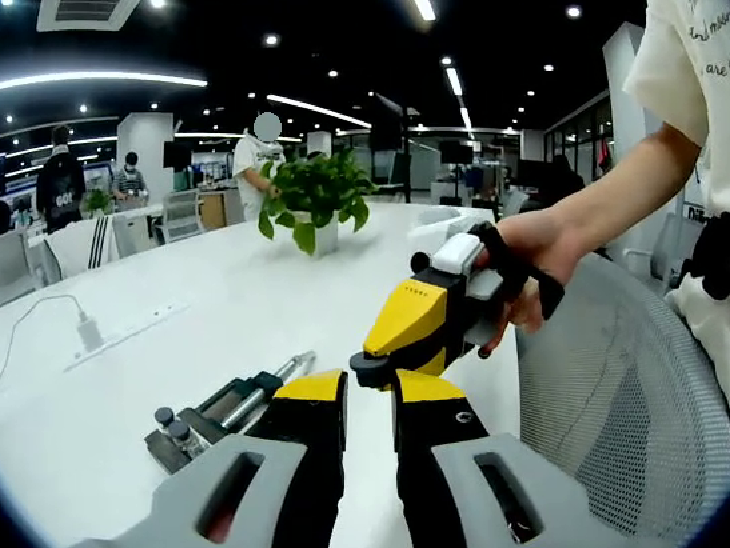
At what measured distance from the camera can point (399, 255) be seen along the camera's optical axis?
796mm

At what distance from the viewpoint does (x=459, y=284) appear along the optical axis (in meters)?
0.14

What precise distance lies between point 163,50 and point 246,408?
4668mm

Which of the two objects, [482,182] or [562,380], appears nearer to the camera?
[562,380]

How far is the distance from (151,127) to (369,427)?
629.0 centimetres

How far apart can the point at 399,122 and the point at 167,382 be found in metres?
2.28

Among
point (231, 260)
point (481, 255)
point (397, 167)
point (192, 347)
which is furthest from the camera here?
point (397, 167)

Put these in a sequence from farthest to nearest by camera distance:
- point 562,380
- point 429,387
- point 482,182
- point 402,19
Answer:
point 482,182 → point 402,19 → point 562,380 → point 429,387

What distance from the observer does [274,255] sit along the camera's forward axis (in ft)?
2.66

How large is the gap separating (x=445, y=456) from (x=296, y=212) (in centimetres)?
73.5

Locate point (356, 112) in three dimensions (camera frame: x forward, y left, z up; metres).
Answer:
(5.259, 0.168, 3.388)

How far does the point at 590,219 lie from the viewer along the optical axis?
0.18m

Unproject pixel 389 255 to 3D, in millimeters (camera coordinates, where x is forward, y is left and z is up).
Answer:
(798, -68, 53)

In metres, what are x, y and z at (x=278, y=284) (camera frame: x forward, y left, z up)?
(0.604, 0.191, -0.025)

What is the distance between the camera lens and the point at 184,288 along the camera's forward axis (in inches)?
22.26

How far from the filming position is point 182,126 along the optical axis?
4.54m

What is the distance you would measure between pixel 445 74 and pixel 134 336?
5389 millimetres

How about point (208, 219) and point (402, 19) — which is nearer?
point (402, 19)

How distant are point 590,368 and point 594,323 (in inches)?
2.24

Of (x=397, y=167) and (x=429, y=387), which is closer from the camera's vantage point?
(x=429, y=387)

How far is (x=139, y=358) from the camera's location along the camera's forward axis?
1.031ft

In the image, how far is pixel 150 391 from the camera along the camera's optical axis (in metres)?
0.26

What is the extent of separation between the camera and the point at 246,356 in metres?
0.36
